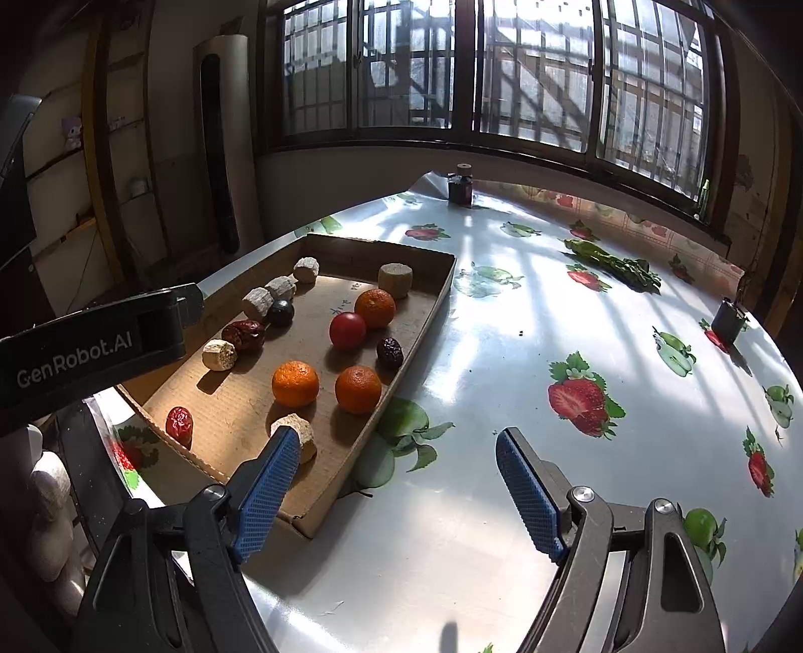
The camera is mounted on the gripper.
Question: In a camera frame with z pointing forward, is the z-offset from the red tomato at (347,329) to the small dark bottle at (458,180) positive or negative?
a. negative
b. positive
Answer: b. positive

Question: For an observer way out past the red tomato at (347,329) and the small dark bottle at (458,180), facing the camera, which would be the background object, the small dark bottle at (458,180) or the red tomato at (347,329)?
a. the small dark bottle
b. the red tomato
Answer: b. the red tomato

